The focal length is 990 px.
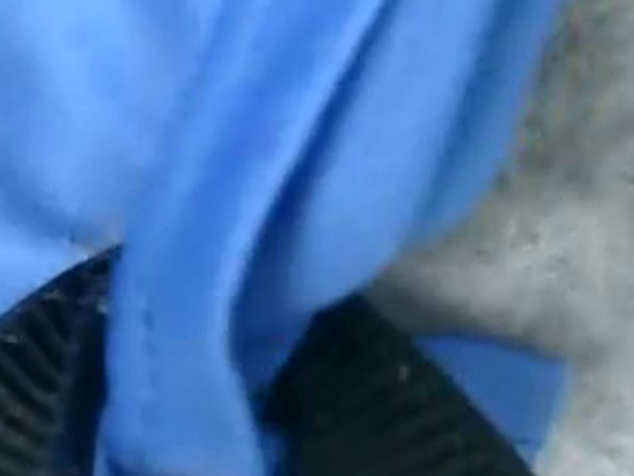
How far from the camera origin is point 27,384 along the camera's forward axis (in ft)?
0.340

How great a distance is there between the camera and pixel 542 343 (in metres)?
0.134

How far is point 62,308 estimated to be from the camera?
116mm

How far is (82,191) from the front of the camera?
0.123m

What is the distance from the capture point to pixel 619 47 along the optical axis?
113 millimetres

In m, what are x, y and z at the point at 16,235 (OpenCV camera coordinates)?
(-0.039, 0.000, 0.126)

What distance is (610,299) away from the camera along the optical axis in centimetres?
13.1

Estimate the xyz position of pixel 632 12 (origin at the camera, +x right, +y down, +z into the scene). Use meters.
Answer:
(0.035, -0.025, 0.111)

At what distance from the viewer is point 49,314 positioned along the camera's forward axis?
115mm

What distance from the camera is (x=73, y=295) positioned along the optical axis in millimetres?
118

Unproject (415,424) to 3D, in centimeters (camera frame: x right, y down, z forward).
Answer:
(1.0, 1.9, 10.3)

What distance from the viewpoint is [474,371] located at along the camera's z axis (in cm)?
13.3
